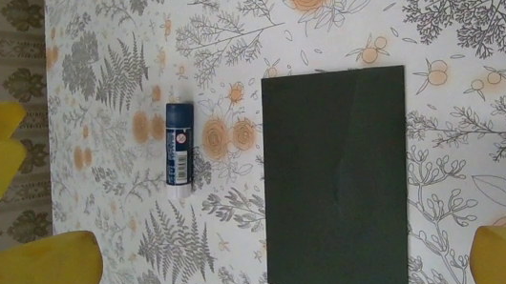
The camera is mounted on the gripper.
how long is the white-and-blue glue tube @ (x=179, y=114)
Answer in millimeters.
98 millimeters.
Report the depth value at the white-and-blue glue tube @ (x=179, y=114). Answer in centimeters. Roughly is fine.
37 centimeters.
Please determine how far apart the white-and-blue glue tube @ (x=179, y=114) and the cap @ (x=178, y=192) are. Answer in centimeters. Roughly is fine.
8 centimeters.
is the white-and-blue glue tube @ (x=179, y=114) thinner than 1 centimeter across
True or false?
False.
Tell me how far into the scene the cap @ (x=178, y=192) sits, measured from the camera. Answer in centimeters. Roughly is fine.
38 centimeters.
